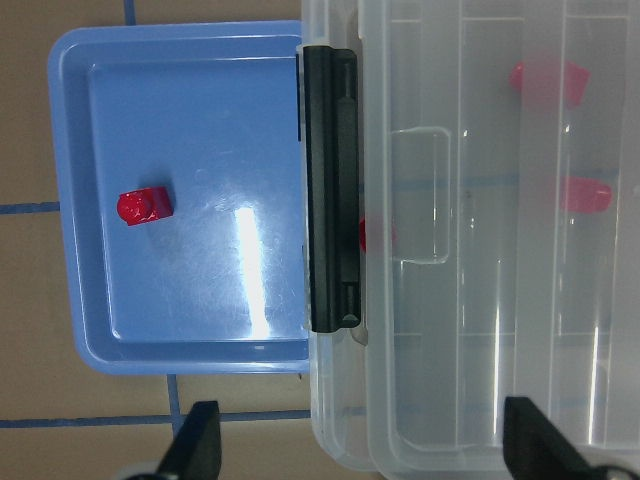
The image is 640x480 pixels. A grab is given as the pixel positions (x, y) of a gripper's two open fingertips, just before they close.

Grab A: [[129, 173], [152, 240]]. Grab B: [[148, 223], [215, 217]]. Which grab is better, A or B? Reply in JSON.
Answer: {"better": "A", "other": "finger_hits_object"}

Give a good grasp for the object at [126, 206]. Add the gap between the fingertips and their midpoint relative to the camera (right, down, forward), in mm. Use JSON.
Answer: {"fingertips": [[123, 179], [165, 233]], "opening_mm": 64, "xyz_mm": [-170, -34, 444]}

